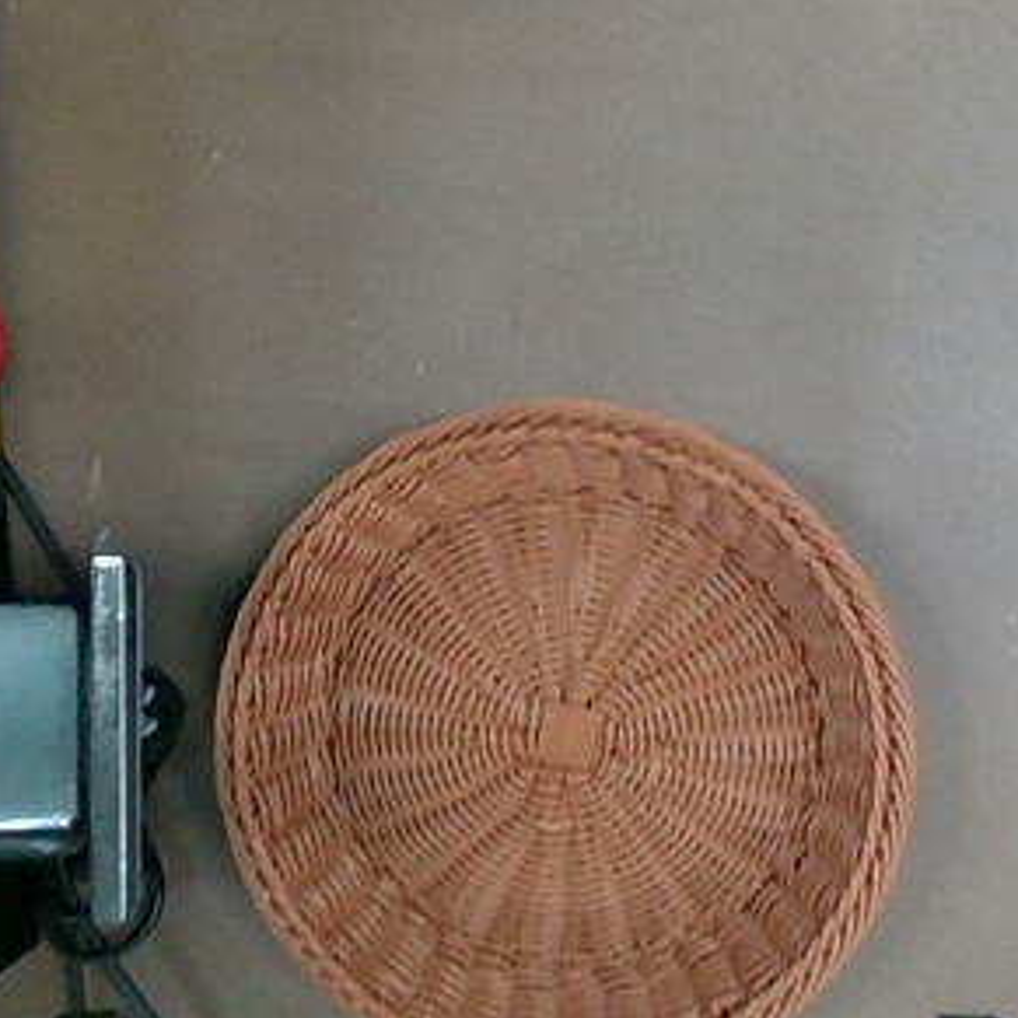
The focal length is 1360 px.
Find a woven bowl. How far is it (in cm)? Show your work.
Location: (571, 750)
Edges: (218, 746), (911, 746)
Span in pixels = 911 - 218 = 693 px
True span ~ 28.8 cm
Distance from the camera = focal length * true span / span in pixels = 1360 * 28.8 / 693 = 56.5 cm
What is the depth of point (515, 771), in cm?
60.3
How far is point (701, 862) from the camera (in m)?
0.605
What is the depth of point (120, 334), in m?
0.607
